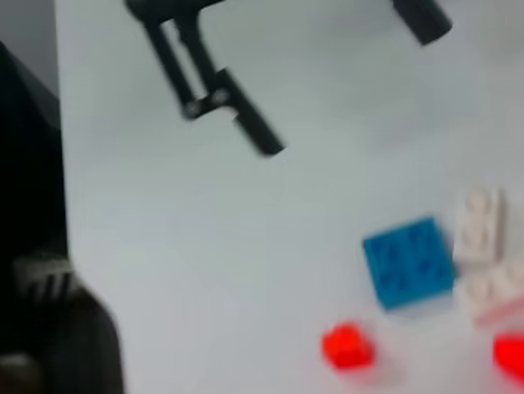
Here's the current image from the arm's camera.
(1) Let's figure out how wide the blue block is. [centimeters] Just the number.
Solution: 3.3
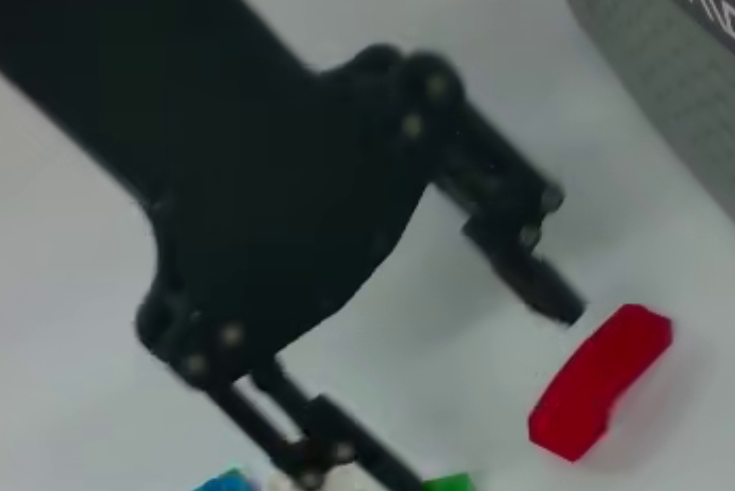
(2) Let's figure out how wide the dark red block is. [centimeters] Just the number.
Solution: 1.8
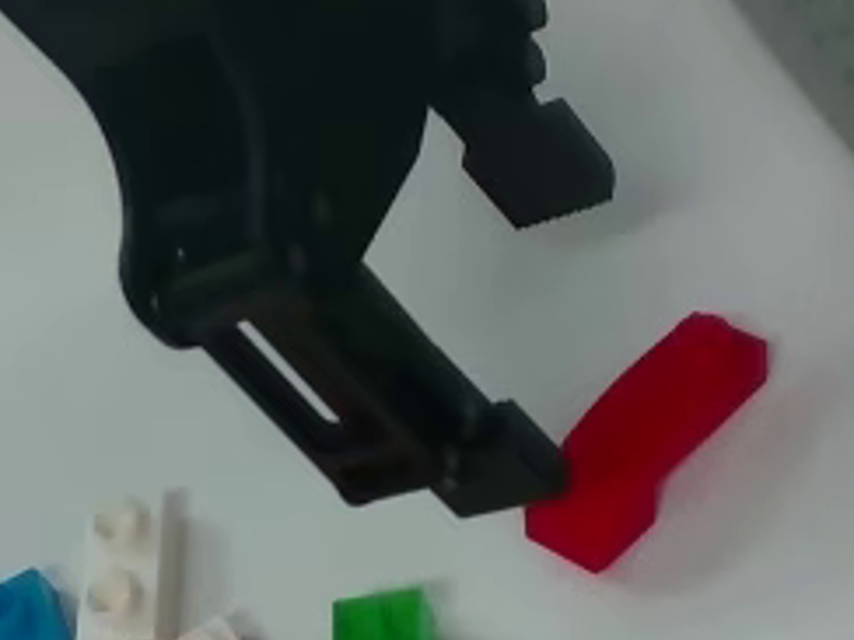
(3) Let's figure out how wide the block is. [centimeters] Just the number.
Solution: 1.8
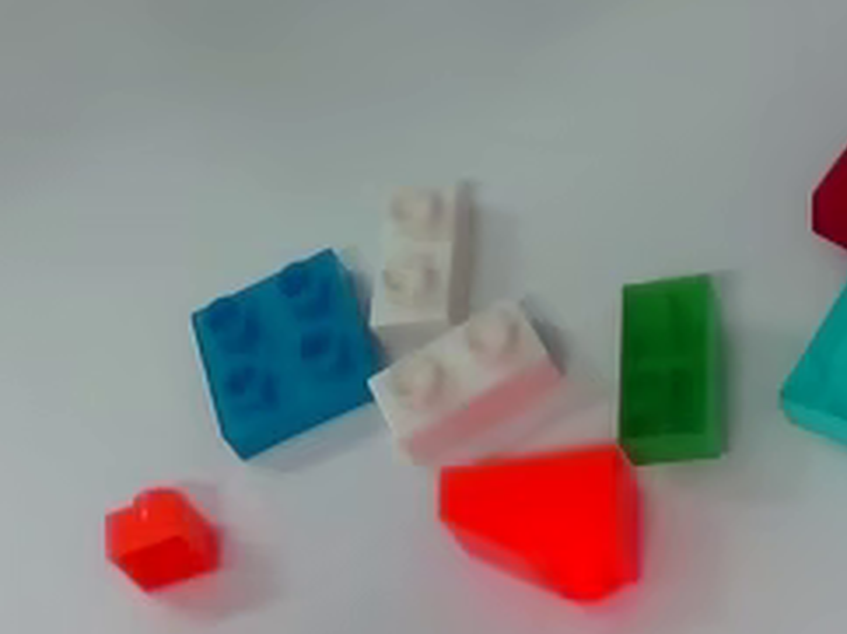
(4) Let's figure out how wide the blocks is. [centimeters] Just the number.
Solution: 2.2
